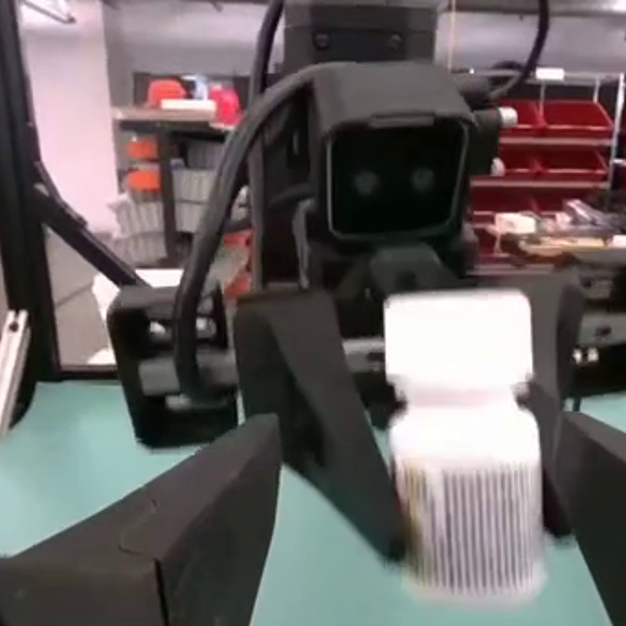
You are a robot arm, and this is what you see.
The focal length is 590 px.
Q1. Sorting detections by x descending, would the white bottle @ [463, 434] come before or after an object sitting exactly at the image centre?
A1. before

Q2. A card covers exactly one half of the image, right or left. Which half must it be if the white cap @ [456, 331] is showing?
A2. left

